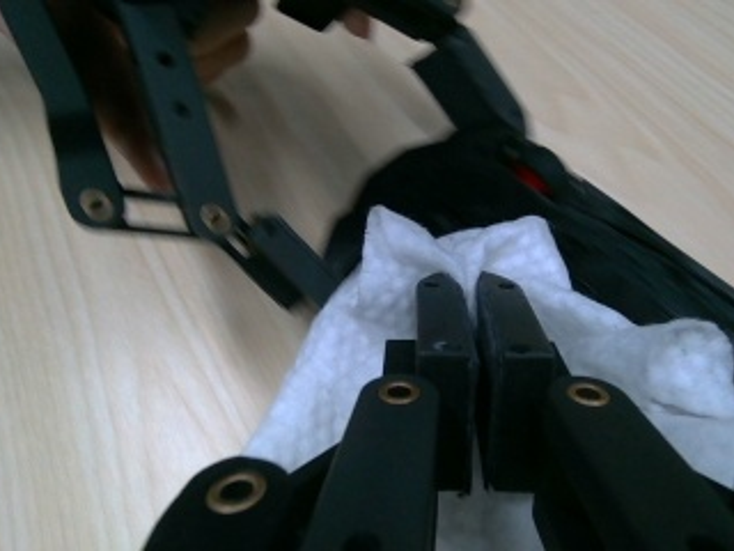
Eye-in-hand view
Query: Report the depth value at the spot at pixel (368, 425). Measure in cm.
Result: It's roughly 6.0 centimeters from the lens.
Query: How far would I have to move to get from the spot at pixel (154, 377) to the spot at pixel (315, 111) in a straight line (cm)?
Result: 11.4 centimeters or so.
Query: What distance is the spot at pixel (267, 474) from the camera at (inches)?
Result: The camera is 2.3 inches from the spot at pixel (267, 474).
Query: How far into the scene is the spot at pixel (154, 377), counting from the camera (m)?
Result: I'd estimate 0.144 meters.
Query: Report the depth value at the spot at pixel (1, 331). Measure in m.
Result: The camera is 0.154 meters from the spot at pixel (1, 331).
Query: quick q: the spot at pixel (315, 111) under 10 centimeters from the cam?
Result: No.
